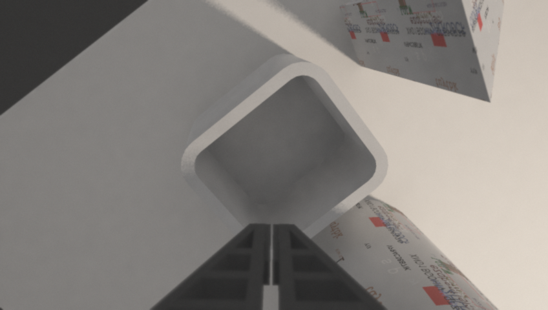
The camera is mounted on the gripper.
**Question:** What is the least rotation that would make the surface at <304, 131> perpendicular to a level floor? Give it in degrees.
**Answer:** 90

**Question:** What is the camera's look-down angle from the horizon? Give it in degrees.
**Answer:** 73

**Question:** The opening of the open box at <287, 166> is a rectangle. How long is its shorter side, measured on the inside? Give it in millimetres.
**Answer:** 75

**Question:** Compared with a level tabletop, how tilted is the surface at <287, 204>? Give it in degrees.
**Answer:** 90

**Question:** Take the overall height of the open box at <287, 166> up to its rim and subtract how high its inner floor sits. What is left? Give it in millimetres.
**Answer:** 72

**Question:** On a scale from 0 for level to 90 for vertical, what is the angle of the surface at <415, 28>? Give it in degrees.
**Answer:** 90

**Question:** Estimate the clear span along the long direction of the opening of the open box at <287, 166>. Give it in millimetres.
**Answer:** 84

